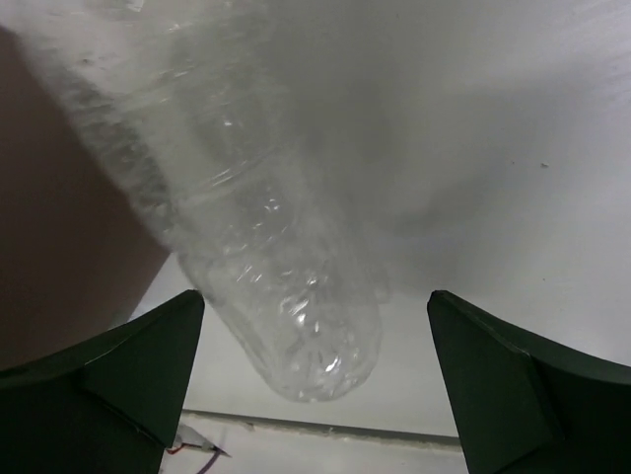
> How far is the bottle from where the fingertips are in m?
around 0.097 m
